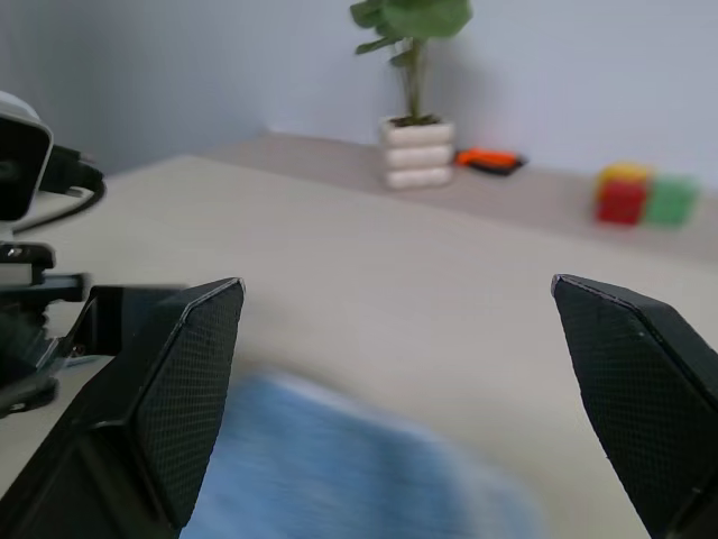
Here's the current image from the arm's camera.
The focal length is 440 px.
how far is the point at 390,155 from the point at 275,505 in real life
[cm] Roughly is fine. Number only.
45
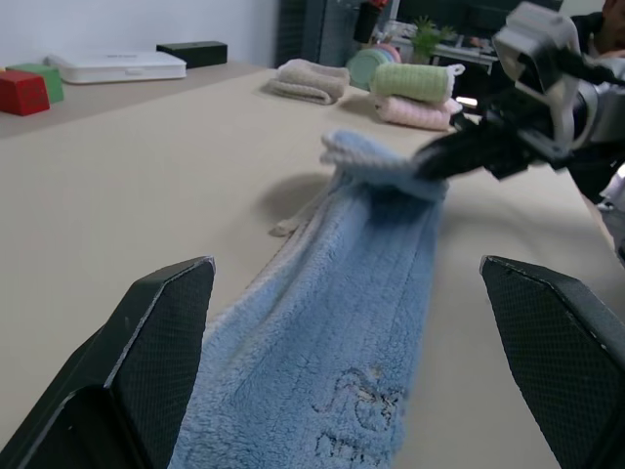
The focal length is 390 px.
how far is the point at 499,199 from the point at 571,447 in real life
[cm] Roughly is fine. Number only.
39
